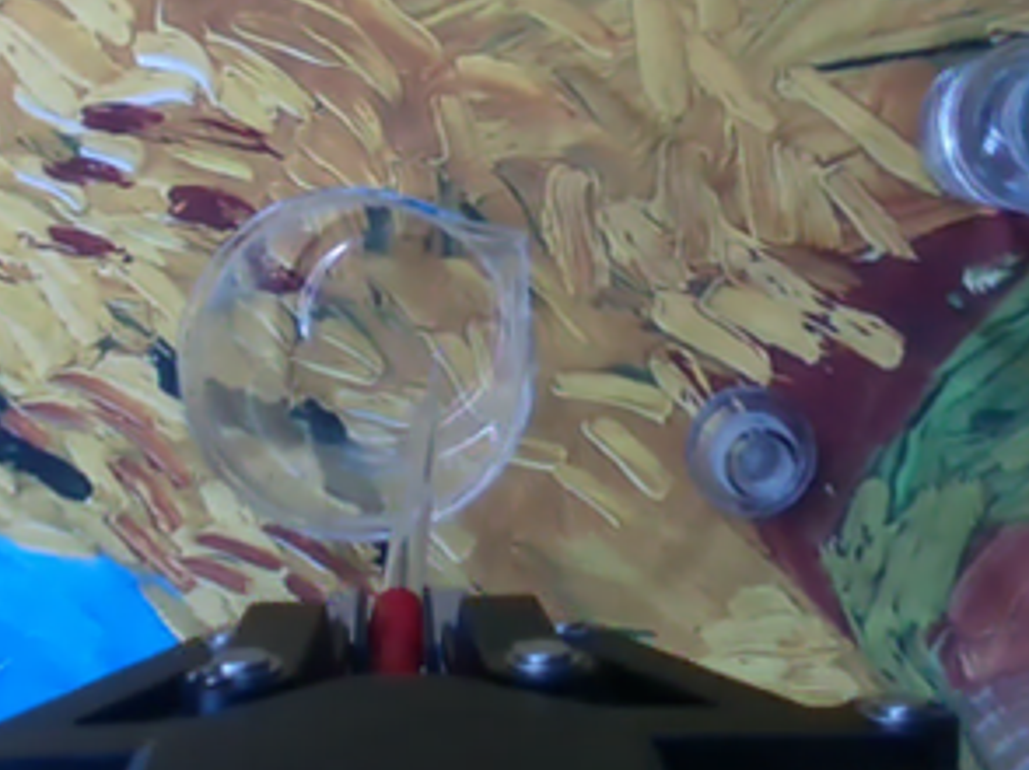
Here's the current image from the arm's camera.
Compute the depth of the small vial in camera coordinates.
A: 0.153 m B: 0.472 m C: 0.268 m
B
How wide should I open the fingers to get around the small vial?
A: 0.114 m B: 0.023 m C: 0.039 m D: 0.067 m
C
